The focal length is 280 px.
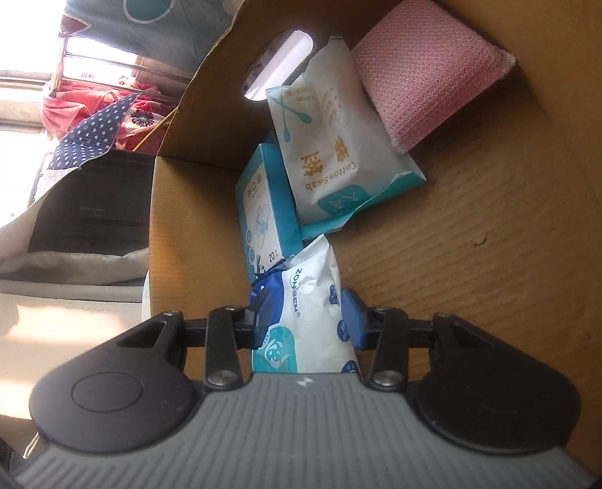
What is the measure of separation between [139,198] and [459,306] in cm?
89.1

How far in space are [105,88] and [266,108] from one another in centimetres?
147.7

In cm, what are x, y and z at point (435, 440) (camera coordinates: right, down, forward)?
(2.4, 3.9, 3.8)

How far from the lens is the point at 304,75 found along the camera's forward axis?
18.6cm

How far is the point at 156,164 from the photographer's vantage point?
0.250 metres

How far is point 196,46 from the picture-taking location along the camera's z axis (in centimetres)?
100.4

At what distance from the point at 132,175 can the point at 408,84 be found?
0.899 meters

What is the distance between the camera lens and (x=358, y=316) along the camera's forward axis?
0.097m

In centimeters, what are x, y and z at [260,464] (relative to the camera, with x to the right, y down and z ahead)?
(-0.8, 3.9, 3.4)

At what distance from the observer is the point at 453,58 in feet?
0.361

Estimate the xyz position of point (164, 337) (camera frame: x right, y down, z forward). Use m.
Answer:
(-0.041, 0.031, 0.069)

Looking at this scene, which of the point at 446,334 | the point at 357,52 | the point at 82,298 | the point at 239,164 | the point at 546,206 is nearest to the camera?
the point at 446,334

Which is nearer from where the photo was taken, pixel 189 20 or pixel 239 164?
pixel 239 164

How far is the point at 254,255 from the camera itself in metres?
0.243

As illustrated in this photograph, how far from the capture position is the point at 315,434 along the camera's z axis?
1.66 inches

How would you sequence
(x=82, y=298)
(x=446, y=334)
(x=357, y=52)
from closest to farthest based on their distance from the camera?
1. (x=446, y=334)
2. (x=357, y=52)
3. (x=82, y=298)

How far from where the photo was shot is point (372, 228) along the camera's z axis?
18.8 centimetres

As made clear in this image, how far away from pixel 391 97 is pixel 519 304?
13.4 centimetres

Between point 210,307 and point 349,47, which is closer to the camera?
point 349,47

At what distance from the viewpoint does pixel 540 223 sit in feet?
0.334

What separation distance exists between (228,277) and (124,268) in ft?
1.699

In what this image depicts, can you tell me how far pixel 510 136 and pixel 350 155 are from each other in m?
0.098

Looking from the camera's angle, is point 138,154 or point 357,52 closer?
point 357,52
